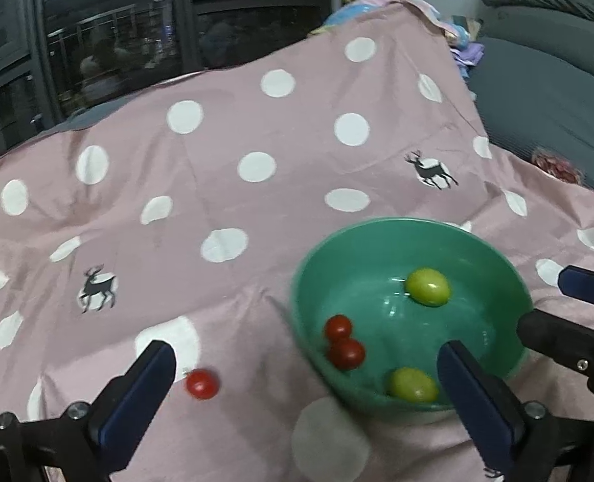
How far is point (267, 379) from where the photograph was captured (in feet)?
0.824

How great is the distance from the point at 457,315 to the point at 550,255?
0.797 feet

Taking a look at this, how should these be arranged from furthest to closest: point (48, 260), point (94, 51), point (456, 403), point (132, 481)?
point (94, 51)
point (48, 260)
point (132, 481)
point (456, 403)

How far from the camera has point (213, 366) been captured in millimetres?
279

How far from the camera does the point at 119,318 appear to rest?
0.334m

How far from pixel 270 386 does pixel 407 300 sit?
0.171 meters

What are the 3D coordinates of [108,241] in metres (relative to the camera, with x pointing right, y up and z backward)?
(-0.326, 0.003, -0.471)

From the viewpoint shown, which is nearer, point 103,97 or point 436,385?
point 436,385

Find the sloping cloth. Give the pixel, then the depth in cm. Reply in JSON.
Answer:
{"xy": [226, 186], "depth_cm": 54.1}

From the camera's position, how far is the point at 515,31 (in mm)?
594

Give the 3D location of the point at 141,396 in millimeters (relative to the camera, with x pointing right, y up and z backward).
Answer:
(-48, -46, -77)

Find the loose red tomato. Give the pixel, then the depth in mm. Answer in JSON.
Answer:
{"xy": [202, 384], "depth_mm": 248}

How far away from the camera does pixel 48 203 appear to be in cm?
45.8

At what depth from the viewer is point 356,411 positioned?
0.688 feet

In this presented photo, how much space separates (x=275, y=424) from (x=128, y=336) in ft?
0.578

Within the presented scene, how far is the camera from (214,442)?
0.219m

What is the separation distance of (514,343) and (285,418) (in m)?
0.202

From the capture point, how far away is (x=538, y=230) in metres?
0.421

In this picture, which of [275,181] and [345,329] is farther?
[275,181]
